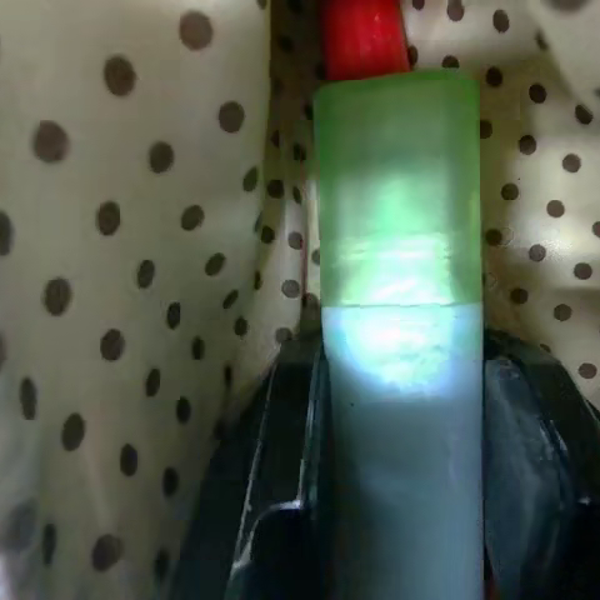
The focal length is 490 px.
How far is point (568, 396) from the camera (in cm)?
7.0
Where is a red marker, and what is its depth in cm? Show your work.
Position in the image: (363, 36)
Opposite edges: (323, 41), (404, 35)
Size in the image = sqrt((404 - 323)**2 + (41 - 35)**2) = 81 px
True size ~ 1.4 cm
Distance = focal length * true size / size in the image = 490 * 1.4 / 81 = 8.5 cm
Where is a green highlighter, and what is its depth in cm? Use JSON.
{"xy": [398, 251], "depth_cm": 8.0}
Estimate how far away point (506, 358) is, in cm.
8.2
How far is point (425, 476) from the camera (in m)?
0.080
